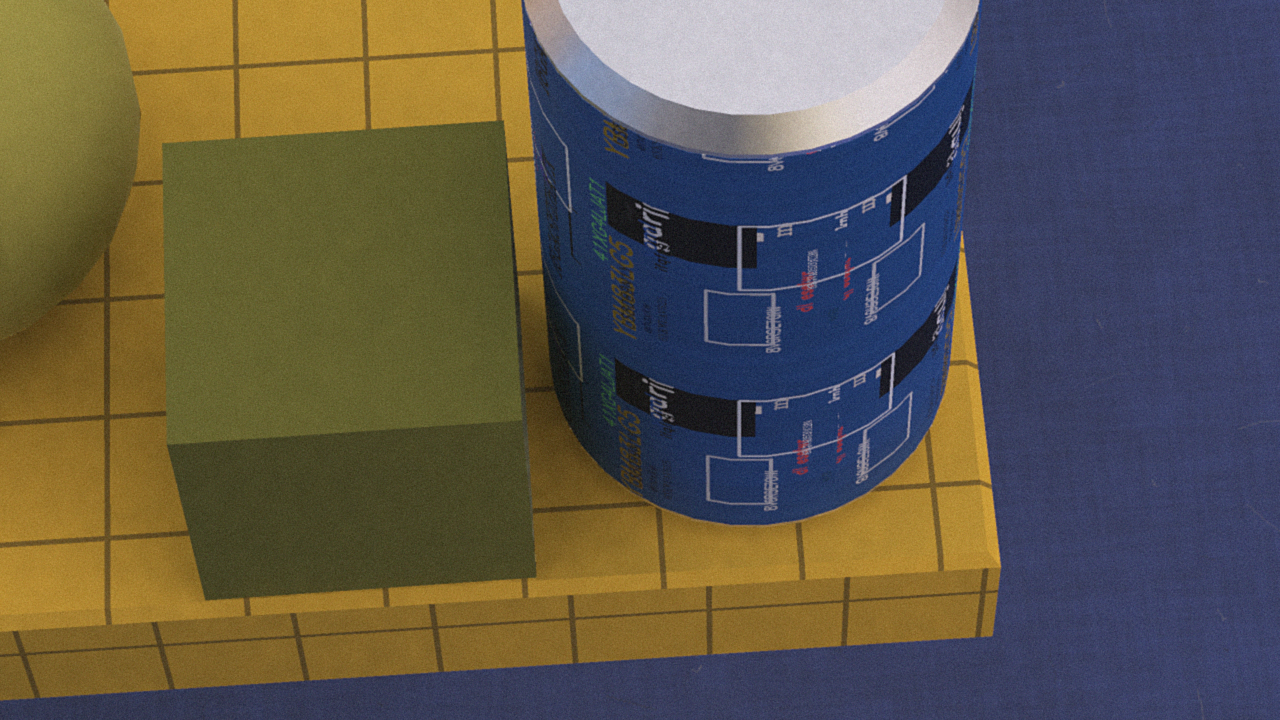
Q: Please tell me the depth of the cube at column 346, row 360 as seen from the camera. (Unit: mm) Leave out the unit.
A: 653
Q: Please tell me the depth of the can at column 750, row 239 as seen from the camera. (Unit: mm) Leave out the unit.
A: 613
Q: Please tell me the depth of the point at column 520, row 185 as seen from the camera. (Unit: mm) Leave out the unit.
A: 730
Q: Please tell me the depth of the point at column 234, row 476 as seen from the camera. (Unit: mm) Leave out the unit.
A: 657
